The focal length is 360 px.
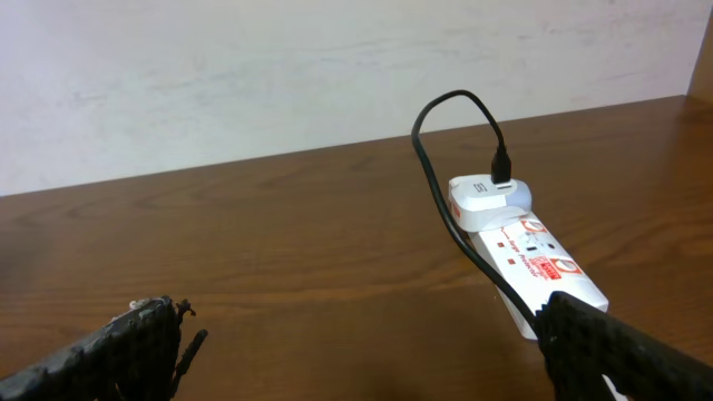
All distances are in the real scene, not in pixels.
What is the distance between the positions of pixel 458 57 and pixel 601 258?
1.174 feet

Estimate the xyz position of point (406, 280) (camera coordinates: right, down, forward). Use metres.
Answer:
(0.047, 0.073, 0.324)

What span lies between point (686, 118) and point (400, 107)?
416 mm

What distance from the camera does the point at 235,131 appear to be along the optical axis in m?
0.59

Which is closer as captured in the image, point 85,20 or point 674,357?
point 674,357

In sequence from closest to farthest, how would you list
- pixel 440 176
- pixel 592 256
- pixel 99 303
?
pixel 592 256 < pixel 99 303 < pixel 440 176

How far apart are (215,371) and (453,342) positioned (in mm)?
182

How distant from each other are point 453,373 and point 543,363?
59mm

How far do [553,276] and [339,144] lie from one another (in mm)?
409

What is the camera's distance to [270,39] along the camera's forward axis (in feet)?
1.71

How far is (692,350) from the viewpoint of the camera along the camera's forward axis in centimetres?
23.9

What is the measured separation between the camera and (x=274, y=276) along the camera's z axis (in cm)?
35.6

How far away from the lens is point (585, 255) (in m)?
0.33

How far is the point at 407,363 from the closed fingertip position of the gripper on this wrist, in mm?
184

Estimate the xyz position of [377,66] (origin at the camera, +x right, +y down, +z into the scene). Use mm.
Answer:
(36, -201, 548)

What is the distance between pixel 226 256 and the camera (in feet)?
1.31

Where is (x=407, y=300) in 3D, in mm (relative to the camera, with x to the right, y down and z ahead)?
(45, 85, 304)

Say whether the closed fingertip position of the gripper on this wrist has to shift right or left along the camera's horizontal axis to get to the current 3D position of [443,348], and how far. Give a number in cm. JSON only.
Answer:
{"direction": "right", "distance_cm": 6.6}

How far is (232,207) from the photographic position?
19.29 inches

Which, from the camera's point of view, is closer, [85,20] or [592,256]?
[592,256]

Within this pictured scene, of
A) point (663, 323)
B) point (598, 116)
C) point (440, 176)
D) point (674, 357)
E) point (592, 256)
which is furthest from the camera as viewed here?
point (598, 116)

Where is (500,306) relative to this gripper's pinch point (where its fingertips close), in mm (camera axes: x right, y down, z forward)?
(117, 51, 190)

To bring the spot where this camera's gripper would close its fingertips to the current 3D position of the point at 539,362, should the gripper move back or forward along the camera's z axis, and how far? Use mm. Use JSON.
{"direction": "forward", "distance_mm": 146}

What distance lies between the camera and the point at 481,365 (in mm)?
244

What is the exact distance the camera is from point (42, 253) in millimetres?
468

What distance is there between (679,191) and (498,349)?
0.31 m

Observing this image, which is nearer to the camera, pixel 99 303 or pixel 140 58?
pixel 99 303
